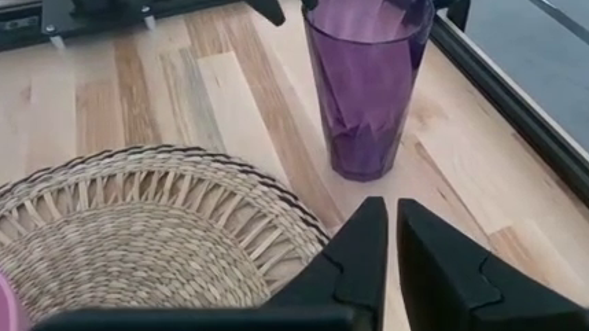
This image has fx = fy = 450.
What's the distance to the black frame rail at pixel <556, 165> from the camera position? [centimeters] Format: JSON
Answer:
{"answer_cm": 36.8}
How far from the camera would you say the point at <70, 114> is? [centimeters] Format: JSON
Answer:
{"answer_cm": 47.3}
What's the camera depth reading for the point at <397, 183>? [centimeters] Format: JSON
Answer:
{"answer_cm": 38.0}
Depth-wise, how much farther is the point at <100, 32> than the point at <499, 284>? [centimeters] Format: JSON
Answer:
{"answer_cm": 50.1}
